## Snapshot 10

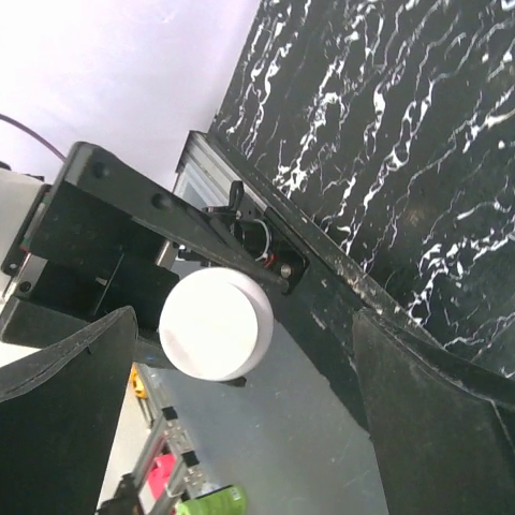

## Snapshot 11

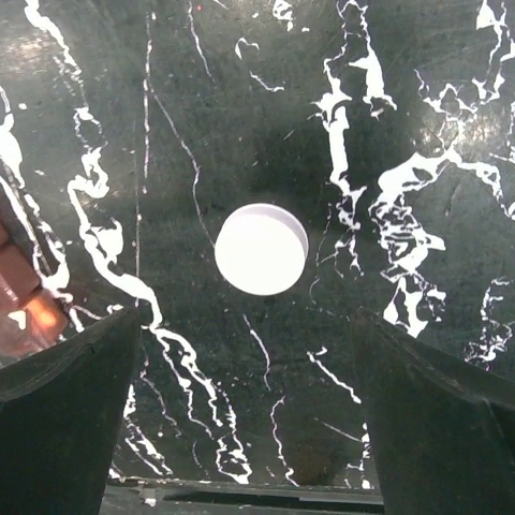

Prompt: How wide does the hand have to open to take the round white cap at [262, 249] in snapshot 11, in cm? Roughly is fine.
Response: About 4 cm, judging by the image.

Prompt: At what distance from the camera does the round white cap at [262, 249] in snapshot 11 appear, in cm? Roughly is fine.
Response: Maybe 18 cm.

